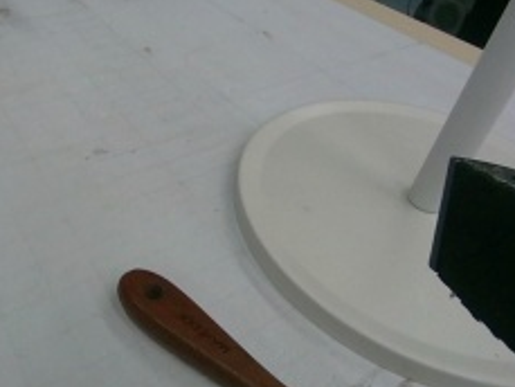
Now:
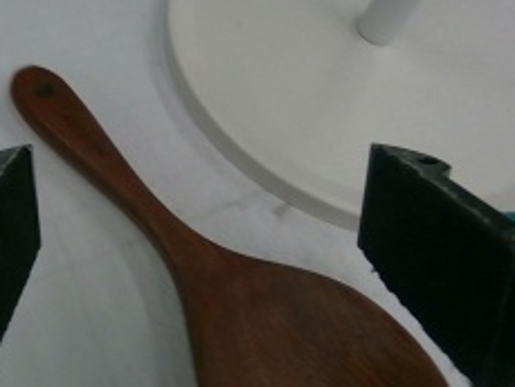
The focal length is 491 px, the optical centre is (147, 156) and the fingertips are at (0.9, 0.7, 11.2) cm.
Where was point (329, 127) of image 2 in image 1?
[420, 294]
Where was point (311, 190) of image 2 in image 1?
[428, 361]
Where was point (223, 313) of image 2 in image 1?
out of view
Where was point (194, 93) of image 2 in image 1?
[290, 277]
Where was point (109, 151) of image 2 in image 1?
[231, 346]
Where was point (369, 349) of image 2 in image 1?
out of view
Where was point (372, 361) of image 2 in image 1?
out of view
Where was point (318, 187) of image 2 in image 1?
[434, 358]
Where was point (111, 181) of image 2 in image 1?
[241, 377]
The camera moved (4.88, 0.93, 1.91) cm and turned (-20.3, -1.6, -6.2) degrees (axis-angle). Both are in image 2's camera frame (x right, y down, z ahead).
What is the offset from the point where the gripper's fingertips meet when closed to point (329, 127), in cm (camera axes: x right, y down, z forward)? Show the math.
Same point in image 1: (420, 294)
Lens distortion: small
Corrected for the turn = (420, 294) rotated by (20.3, 1.6, 6.2) degrees = (419, 146)
Parallax in x = 419 - 329 = 90 px
Pixels from centre = 419 - 147 = 272 px
Depth = (focal length * move right - pixels from centre * move ahead) / parallax = (491 * 4.88 - 272 * 1.91) / 90 = (2396.08 - 519.52) / 90 = 1876.56 / 90 = 20.9 cm
Right of the camera = (x - centre x) * depth / focal length = (329 - 147) * 20.9 / 491 = 7.7 cm
Down from the camera = (y - centre y) * depth / focal length = (127 - 156) * 20.9 / 491 = -1.2 cm
From the fingertips = (right, down, depth) - fingertips = (7.7, -1.2, 20.9) - (0.9, 0.7, 11.2) = (6.8, -1.9, 9.7) cm
Between the fingers? no
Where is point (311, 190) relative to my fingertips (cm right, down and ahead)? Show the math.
Same point in image 1: (428, 361)
Lens distortion: small
Corrected for the turn = (428, 361) rotated by (20.3, 1.6, 6.2) degrees = (408, 205)
Parallax in x = 408 - 311 = 97 px
Pixels from centre = 408 - 147 = 261 px
Depth = (focal length * move right - pixels from centre * move ahead) / parallax = (491 * 4.88 - 261 * 1.91) / 97 = (2396.08 - 498.51) / 97 = 1897.57 / 97 = 19.6 cm
Right of the camera = (x - centre x) * depth / focal length = (311 - 147) * 19.6 / 491 = 6.5 cm
Down from the camera = (y - centre y) * depth / focal length = (190 - 156) * 19.6 / 491 = 1.4 cm
From the fingertips = (right, down, depth) - fingertips = (6.5, 1.4, 19.6) - (0.9, 0.7, 11.2) = (5.6, 0.7, 8.4) cm
Between the fingers? no
